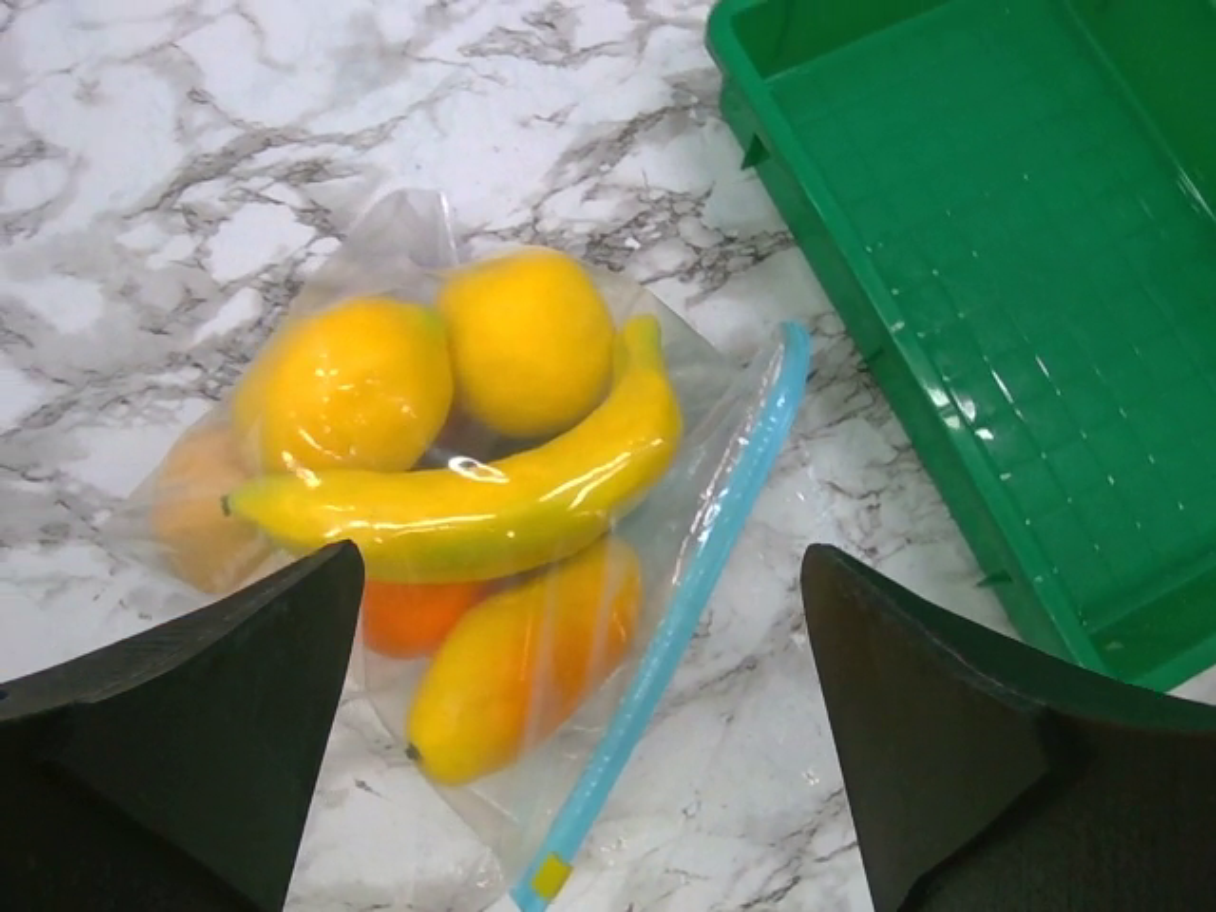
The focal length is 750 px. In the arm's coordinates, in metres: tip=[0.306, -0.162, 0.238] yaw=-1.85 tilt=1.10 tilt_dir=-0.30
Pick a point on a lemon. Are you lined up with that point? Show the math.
Lemon: pixel (348, 388)
Spot straight below the gripper: (585, 595)
Offset right in the picture ~ -0.076 m
Offset up in the picture ~ 0.063 m
Picture right, in the arm's axes = (cos(yaw), sin(yaw)) = (cos(-1.85), sin(-1.85)) = (-0.276, -0.961)
Picture up, in the arm's axes = (-sin(yaw), cos(yaw)) = (0.961, -0.276)
Move = offset right * picture right + offset up * picture up = -0.076 * (-0.276, -0.961) + 0.063 * (0.961, -0.276) = (0.082, 0.056) m
Target = tip + move = (0.306, -0.162) + (0.082, 0.056) = (0.388, -0.106) m
Length of the move = sqrt(0.082**2 + 0.056**2) = 0.099 m
Lined up (within 0.02 m)? 0.099 >= 0.02, so no
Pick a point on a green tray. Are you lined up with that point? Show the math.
Green tray: pixel (985, 170)
Spot straight below the gripper: (585, 595)
Offset right in the picture ~ 0.221 m
Offset up in the picture ~ 0.236 m
Picture right, in the arm's axes = (cos(yaw), sin(yaw)) = (cos(-1.85), sin(-1.85)) = (-0.276, -0.961)
Picture up, in the arm's axes = (-sin(yaw), cos(yaw)) = (0.961, -0.276)
Move = offset right * picture right + offset up * picture up = 0.221 * (-0.276, -0.961) + 0.236 * (0.961, -0.276) = (0.166, -0.278) m
Target = tip + move = (0.306, -0.162) + (0.166, -0.278) = (0.472, -0.440) m
Length of the move = sqrt(0.166**2 + (-0.278)**2) = 0.324 m
Lined up (within 0.02 m)? 0.324 >= 0.02, so no
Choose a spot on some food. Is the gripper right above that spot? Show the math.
Food: pixel (521, 660)
Spot straight below the gripper: (585, 595)
Offset right in the picture ~ -0.023 m
Offset up in the picture ~ -0.024 m
Picture right, in the arm's axes = (cos(yaw), sin(yaw)) = (cos(-1.85), sin(-1.85)) = (-0.276, -0.961)
Picture up, in the arm's axes = (-sin(yaw), cos(yaw)) = (0.961, -0.276)
Move = offset right * picture right + offset up * picture up = -0.023 * (-0.276, -0.961) + (-0.024) * (0.961, -0.276) = (-0.017, 0.029) m
Target = tip + move = (0.306, -0.162) + (-0.017, 0.029) = (0.289, -0.133) m
Length of the move = sqrt((-0.017)**2 + 0.029**2) = 0.034 m
Lined up (within 0.02 m)? 0.034 >= 0.02, so no
